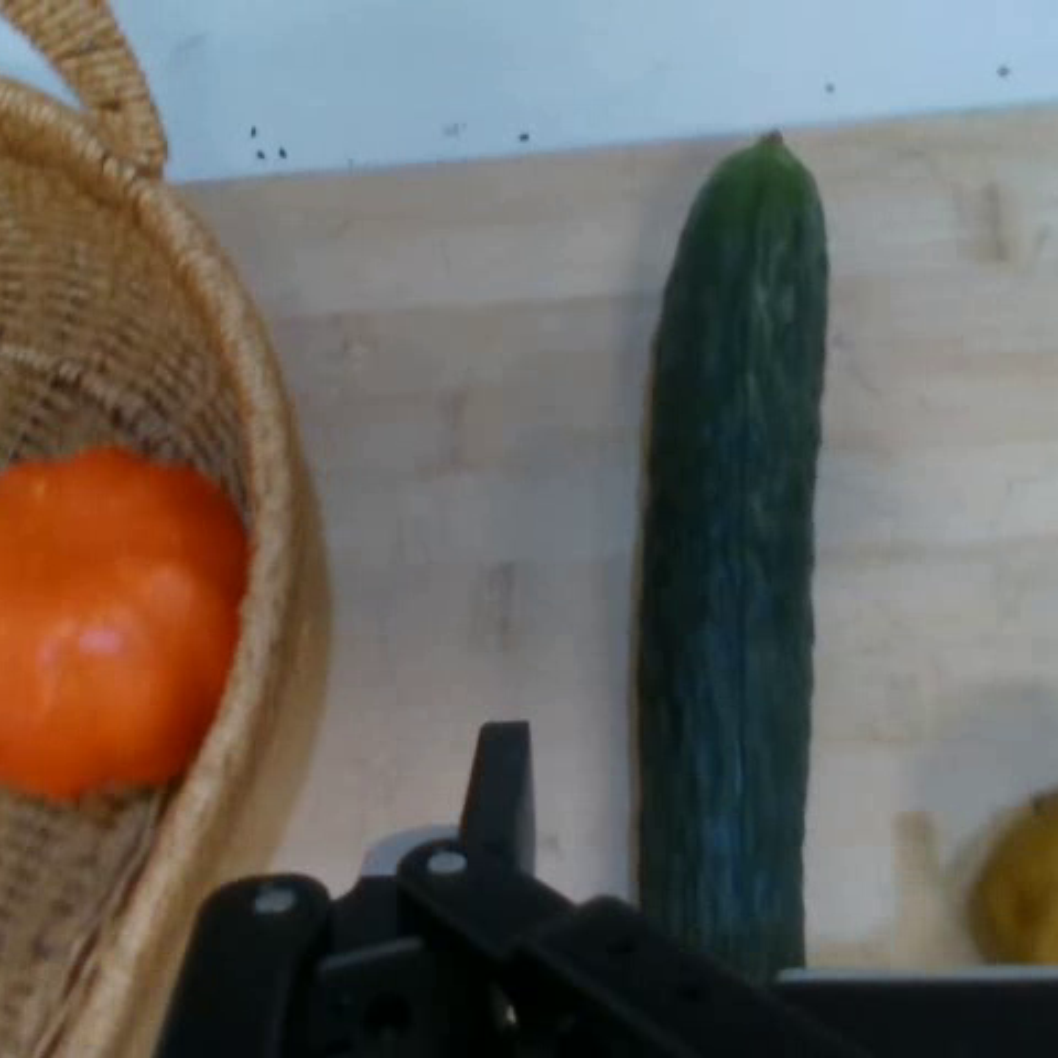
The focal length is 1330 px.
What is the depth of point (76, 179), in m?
0.324
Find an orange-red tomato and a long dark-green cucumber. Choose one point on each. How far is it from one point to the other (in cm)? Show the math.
Orange-red tomato: pixel (69, 620), depth ≈ 27.3 cm
Long dark-green cucumber: pixel (728, 598), depth ≈ 28.3 cm
Offset across the image ≈ 13.6 cm
Depth offset = 28.3 − 27.3 = 1.0 cm
Total distance = √(offset across the image² + depth offset²) = √(13.6² + 1.0²) = 13.6 cm
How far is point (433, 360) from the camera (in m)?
0.362
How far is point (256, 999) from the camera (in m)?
0.105
